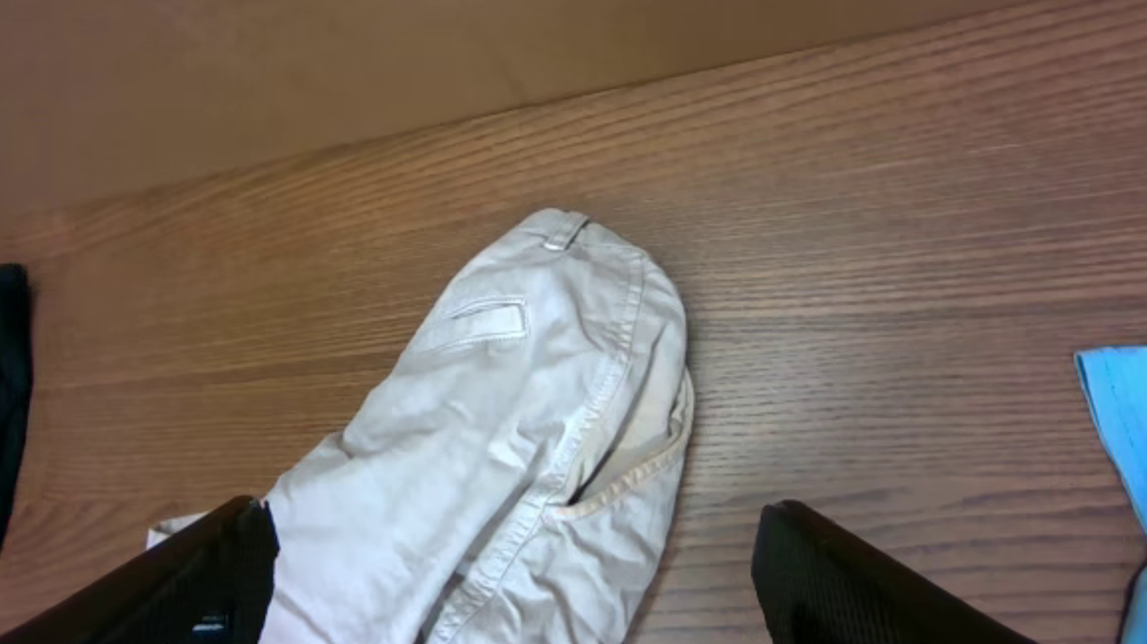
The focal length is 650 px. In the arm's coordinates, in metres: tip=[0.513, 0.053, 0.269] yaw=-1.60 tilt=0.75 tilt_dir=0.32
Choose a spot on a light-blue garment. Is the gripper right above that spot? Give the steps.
Light-blue garment: at (1116, 369)
Spot straight below the gripper: (665, 492)
Gap right in the image ≈ 0.205 m
Gap up in the image ≈ 0.056 m
Image right, in the arm's axes = (cos(yaw), sin(yaw)) = (cos(-1.60), sin(-1.60)) = (-0.029, -1.000)
Image up, in the arm's axes = (-sin(yaw), cos(yaw)) = (1.000, -0.029)
Move = gap right × image right + gap up × image up = 0.205 × (-0.029, -1.000) + 0.056 × (1.000, -0.029) = (0.050, -0.207) m
New position = tip + move = (0.513, 0.053) + (0.050, -0.207) = (0.563, -0.154) m
Distance to move = √(0.050² + (-0.207)²) = 0.213 m
Lined up (within 0.02 m)? 0.213 ≥ 0.02, so no
